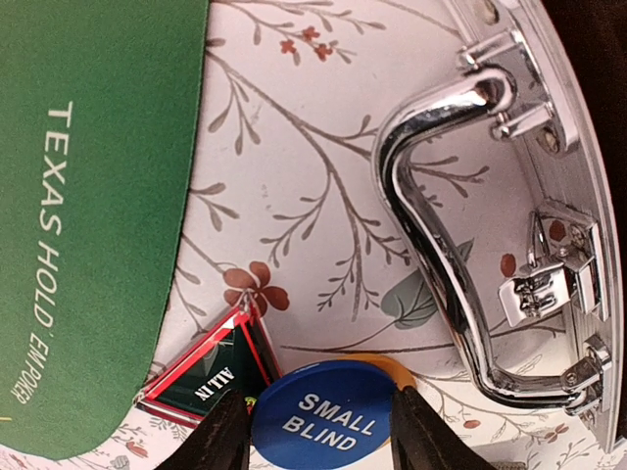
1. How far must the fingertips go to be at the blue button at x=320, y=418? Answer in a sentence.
The fingertips are 0.006 m from the blue button at x=320, y=418.
